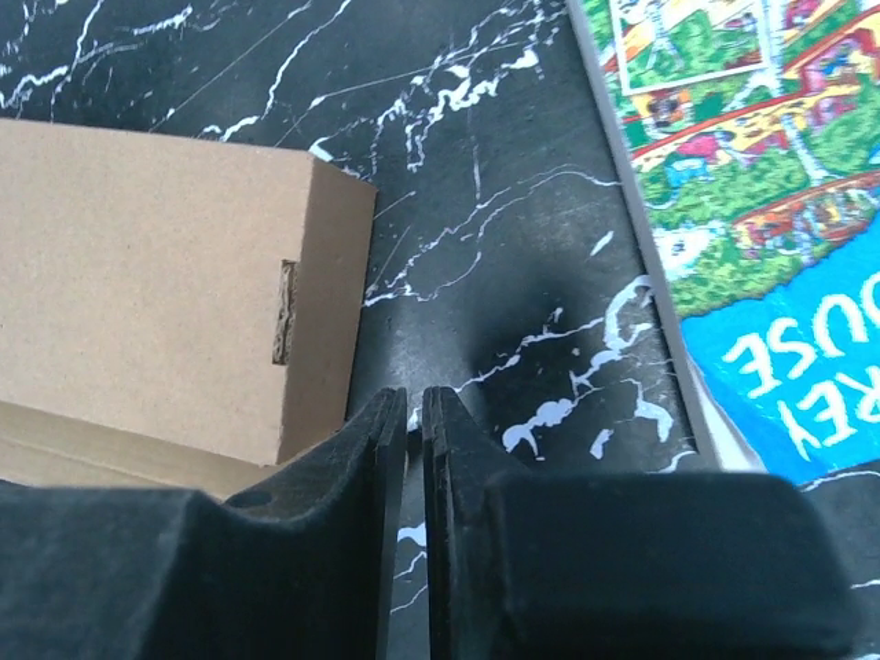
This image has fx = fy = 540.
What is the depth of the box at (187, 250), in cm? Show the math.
Real size ≈ 9.2 cm
Endpoints: (187, 139), (187, 448)
Size in the image = 448 − 139 = 309 px
Distance from the camera = focal length × real size / size in the image = 540 × 9.2 / 309 = 16.1 cm
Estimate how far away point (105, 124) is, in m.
0.220
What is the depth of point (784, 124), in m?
0.144
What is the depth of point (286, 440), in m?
0.162
